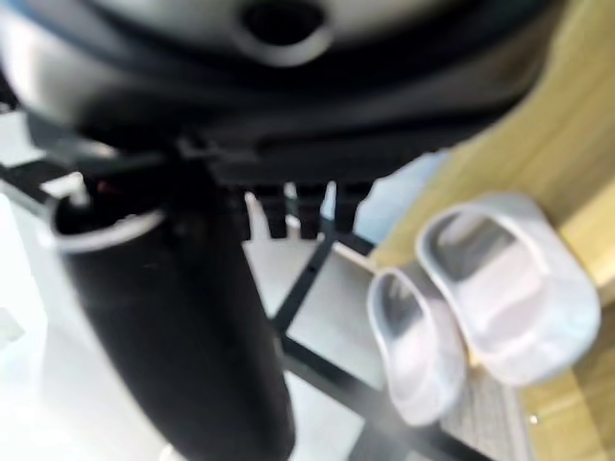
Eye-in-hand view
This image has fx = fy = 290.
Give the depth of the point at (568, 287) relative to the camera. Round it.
The depth is 16 cm.

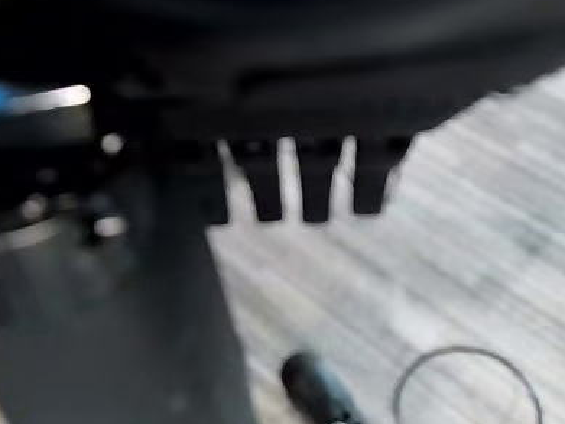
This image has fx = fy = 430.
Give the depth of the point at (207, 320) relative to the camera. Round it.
The depth is 6 cm.

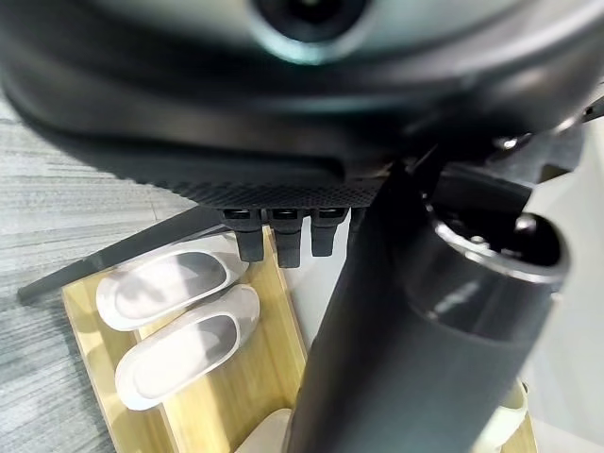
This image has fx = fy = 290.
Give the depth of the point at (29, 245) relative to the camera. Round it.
The depth is 50 cm.

